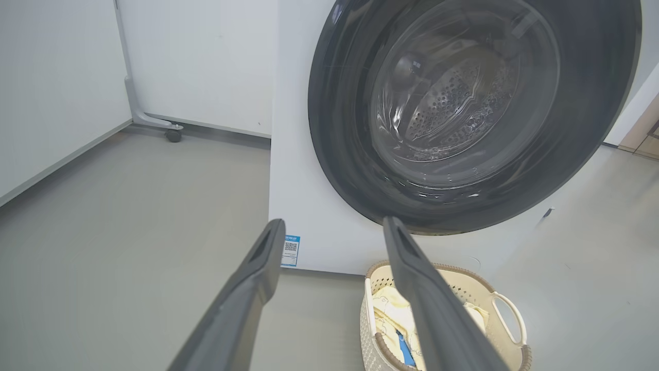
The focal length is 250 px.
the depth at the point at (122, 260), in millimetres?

It's 562 mm away.

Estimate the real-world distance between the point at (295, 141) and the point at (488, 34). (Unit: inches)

Looks like 13.3 in.

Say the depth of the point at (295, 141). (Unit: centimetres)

42.1 cm from the camera.

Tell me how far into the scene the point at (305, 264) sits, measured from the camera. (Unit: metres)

Around 0.604 m.

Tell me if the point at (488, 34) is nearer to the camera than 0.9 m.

Yes

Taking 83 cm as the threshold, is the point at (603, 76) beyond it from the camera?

No

